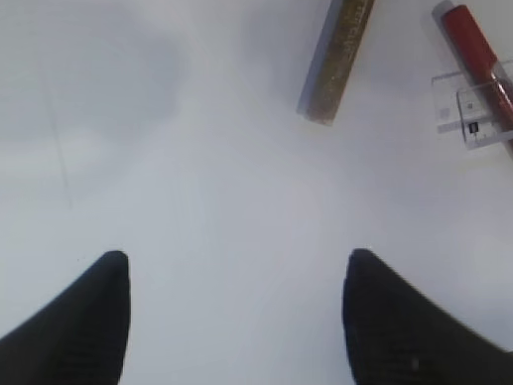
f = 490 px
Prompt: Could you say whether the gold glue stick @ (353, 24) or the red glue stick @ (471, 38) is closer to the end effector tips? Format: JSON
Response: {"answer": "gold glue stick"}

